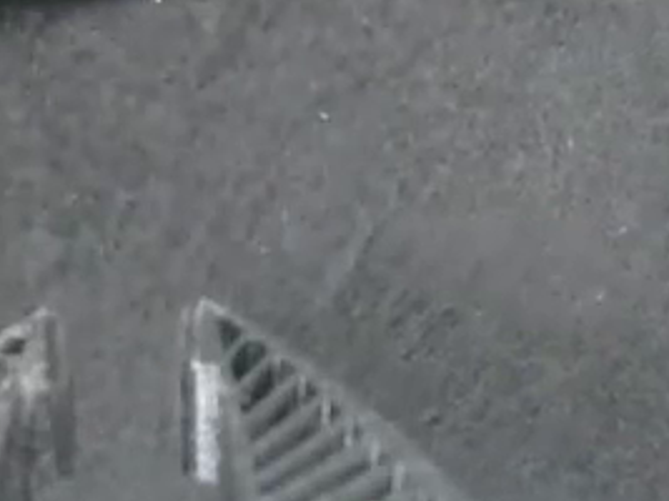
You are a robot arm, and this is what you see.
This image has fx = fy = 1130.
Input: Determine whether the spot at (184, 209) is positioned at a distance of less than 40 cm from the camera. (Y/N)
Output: Y
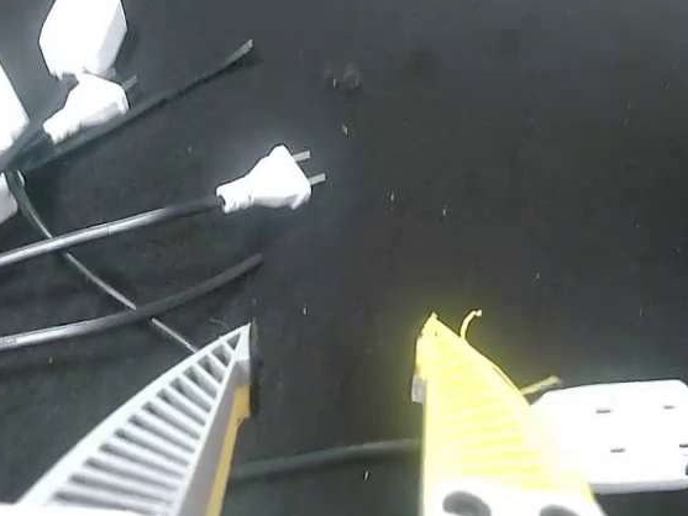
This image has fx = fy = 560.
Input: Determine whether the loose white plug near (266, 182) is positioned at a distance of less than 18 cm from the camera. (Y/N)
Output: N
